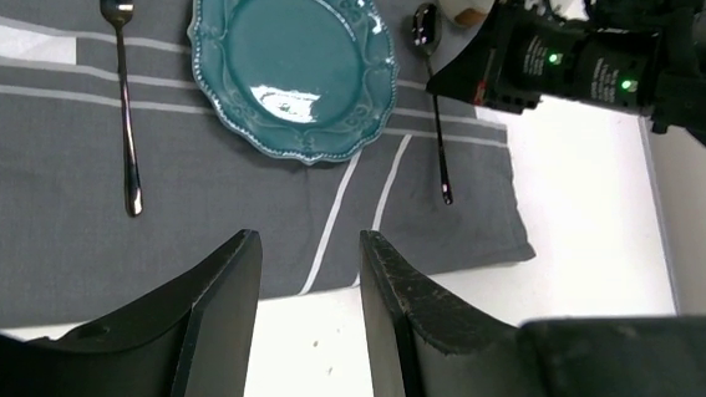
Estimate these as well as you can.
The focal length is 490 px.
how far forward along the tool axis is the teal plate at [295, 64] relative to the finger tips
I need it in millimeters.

287 millimeters

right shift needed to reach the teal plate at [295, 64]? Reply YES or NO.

NO

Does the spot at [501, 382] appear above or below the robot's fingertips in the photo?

Below

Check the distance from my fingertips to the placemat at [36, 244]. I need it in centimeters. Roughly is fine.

26 centimeters

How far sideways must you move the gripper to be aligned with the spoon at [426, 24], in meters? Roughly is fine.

Right 0.11 meters

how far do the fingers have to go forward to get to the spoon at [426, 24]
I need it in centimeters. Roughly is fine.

38 centimeters

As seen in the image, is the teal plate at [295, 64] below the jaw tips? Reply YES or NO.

NO

